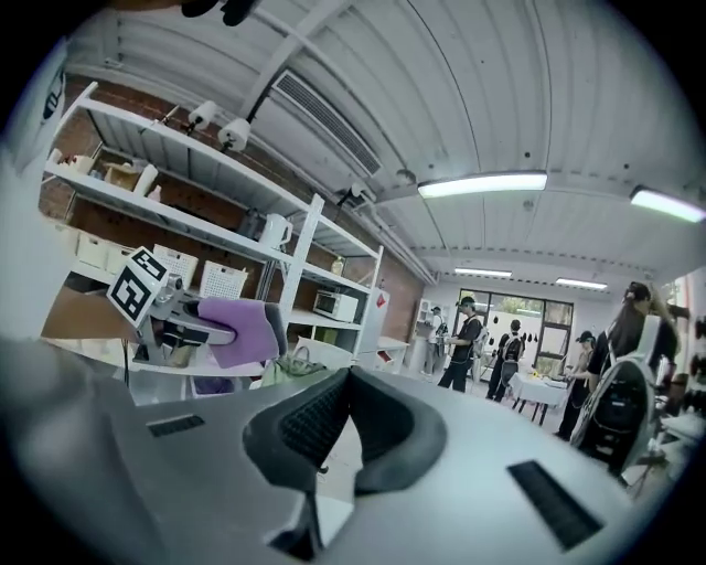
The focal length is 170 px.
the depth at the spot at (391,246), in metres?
3.045 m
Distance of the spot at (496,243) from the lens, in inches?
96.3 in
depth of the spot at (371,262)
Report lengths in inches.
116.6 in
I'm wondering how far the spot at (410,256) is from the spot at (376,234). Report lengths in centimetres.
104.7 cm
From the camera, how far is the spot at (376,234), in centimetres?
268.1 cm
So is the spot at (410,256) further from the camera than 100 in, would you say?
yep
